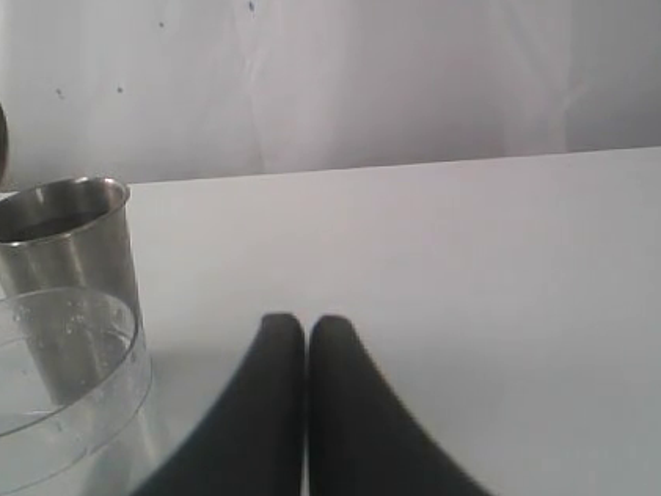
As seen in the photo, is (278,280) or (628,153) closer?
(278,280)

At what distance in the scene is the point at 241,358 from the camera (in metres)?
0.50

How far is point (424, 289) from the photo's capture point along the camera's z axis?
54.7cm

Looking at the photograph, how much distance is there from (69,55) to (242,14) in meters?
0.21

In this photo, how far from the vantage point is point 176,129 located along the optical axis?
0.90 meters

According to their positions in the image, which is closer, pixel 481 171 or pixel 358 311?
pixel 358 311

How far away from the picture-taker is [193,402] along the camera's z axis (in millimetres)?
461

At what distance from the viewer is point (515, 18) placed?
80.1cm

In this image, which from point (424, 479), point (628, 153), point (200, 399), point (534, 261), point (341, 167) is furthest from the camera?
point (341, 167)

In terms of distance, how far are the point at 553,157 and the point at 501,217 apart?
14.7 centimetres

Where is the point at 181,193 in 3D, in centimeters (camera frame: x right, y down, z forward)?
(-15.9, -5.7, 81.4)

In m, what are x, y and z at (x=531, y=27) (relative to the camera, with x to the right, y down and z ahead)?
(0.209, -0.230, 0.804)

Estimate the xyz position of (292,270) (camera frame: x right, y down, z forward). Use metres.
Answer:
(-0.029, 0.018, 0.602)

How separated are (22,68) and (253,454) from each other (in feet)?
3.01

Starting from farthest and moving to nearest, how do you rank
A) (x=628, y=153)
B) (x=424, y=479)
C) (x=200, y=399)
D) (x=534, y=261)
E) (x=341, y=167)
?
(x=341, y=167) → (x=628, y=153) → (x=534, y=261) → (x=200, y=399) → (x=424, y=479)

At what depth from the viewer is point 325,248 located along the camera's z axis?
632 mm

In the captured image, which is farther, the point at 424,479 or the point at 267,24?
the point at 267,24

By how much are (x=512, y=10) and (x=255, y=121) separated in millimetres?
306

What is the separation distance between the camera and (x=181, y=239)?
69.4cm

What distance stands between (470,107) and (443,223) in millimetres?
251

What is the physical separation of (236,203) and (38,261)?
0.34 m

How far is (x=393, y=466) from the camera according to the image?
79 millimetres

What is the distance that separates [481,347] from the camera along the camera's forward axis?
472 mm
